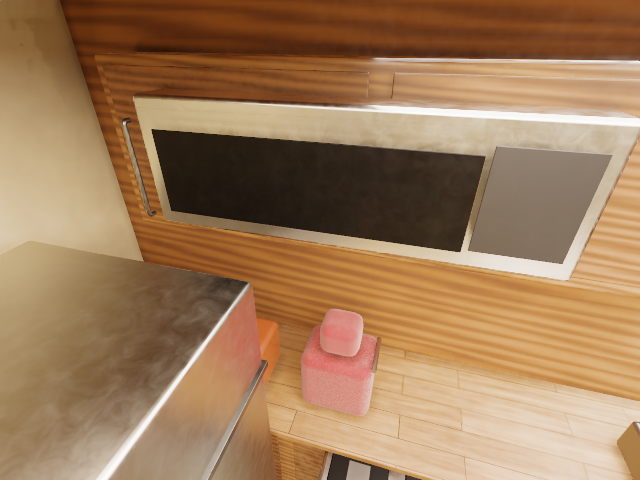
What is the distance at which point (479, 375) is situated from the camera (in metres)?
1.87

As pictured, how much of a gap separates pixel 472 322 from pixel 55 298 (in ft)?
5.97

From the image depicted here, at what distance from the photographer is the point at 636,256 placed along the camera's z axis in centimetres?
116.6

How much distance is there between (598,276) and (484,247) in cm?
53.1

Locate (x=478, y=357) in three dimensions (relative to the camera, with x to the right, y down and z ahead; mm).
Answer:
(898, 666, 1890)

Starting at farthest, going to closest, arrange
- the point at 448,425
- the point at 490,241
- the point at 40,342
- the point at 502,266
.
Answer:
the point at 448,425, the point at 502,266, the point at 490,241, the point at 40,342

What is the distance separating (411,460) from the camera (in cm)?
149.1

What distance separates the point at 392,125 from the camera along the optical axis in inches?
40.26

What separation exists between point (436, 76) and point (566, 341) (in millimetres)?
1489

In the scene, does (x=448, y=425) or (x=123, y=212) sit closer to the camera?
(x=448, y=425)

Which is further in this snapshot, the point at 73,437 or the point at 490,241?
the point at 490,241

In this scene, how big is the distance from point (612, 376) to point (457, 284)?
3.061ft

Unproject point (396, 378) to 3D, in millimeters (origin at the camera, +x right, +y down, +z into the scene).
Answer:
(425, 769, 1853)

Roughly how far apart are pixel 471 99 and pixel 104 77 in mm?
1449

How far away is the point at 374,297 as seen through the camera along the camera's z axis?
1881 millimetres

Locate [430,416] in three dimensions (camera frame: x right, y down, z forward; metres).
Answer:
(0.552, 0.882, 1.666)

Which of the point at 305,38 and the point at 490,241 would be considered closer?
the point at 490,241

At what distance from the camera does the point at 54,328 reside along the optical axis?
3.076 feet

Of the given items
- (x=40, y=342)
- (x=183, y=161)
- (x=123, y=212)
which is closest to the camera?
(x=40, y=342)

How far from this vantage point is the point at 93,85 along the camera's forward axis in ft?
5.58

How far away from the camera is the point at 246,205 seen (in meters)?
1.26

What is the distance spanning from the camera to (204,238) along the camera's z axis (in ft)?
6.60

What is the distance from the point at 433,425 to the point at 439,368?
35.5 centimetres
